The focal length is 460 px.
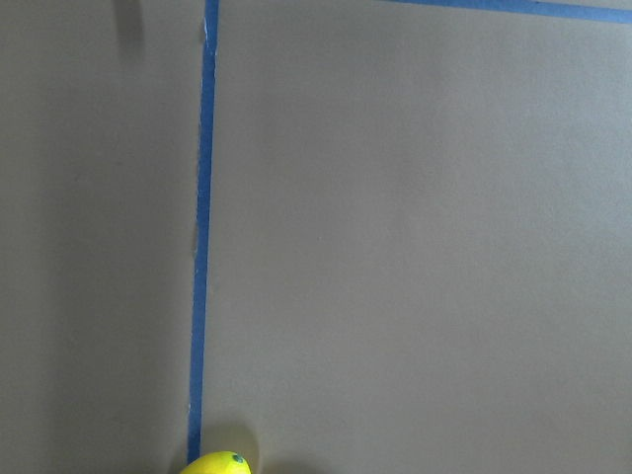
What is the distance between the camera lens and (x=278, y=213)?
34.6cm

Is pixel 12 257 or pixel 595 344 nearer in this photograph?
pixel 12 257

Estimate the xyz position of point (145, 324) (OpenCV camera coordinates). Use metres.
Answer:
(-0.129, 0.067, 0.344)

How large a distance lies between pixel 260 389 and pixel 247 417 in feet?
0.078

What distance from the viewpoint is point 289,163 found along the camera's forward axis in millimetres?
344

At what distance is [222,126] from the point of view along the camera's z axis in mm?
339

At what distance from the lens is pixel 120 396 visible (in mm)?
346

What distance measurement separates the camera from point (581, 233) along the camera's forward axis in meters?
0.362

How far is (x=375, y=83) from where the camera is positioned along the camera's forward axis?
34.4 centimetres

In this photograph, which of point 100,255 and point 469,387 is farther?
point 469,387

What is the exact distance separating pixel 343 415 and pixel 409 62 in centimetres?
27.7

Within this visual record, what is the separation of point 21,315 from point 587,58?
0.473 metres

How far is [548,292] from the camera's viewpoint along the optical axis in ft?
1.193

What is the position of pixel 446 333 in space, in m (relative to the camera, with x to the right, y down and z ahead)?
(0.102, 0.077, 0.360)

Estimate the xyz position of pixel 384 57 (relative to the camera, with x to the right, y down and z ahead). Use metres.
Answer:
(0.051, -0.134, 0.344)

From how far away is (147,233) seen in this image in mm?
340

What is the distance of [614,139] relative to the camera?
0.360 m

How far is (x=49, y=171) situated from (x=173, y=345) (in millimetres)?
157

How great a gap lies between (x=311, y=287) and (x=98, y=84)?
0.710ft

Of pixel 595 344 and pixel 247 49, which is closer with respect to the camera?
pixel 247 49

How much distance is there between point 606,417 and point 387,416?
18.3 centimetres
